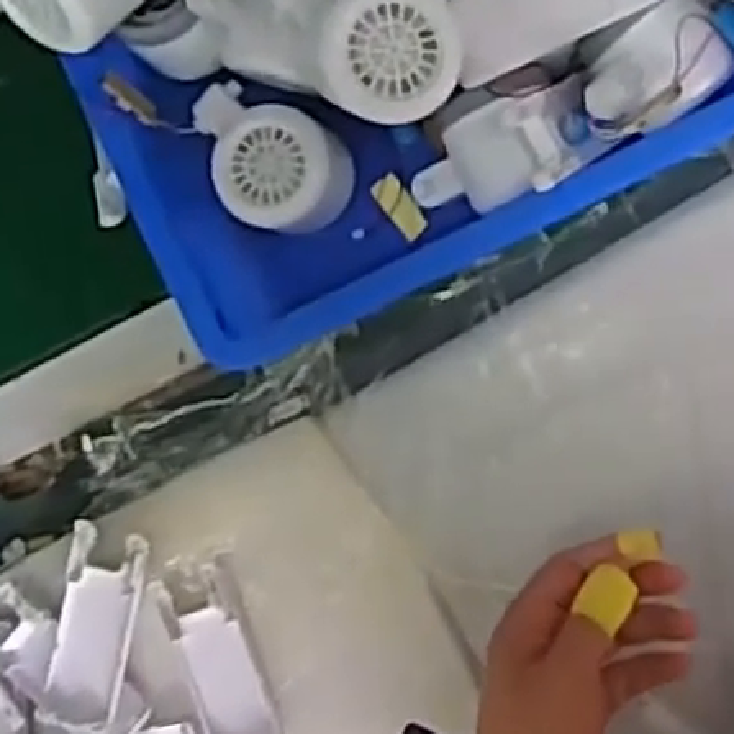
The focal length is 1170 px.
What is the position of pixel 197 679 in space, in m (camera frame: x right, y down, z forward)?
(-0.085, 0.160, 0.624)

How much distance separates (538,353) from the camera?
0.58 m

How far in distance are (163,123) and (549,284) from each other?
8.02 inches

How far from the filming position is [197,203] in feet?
1.87

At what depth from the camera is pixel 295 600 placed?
0.61 metres

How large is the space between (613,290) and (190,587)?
26.4 cm

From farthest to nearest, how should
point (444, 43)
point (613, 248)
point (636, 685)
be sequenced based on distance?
point (613, 248) > point (636, 685) > point (444, 43)

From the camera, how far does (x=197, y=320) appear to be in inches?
21.74

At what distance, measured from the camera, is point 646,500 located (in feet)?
1.87

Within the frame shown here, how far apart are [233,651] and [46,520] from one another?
0.410 feet

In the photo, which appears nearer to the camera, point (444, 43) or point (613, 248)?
point (444, 43)

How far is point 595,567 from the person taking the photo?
1.630ft

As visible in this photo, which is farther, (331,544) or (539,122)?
(331,544)

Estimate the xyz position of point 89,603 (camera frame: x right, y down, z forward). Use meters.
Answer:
(-0.141, 0.122, 0.635)

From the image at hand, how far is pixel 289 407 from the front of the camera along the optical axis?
0.61 meters

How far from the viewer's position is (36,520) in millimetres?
657

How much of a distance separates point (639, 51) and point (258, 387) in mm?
259

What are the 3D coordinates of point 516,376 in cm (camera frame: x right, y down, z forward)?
(7.6, 0.5, 58.3)

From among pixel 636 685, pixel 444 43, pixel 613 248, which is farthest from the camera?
pixel 613 248

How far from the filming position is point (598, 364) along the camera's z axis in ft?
1.88

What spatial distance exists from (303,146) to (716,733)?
0.34 metres

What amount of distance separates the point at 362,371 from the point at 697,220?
0.606 feet

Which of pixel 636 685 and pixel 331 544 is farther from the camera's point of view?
pixel 331 544
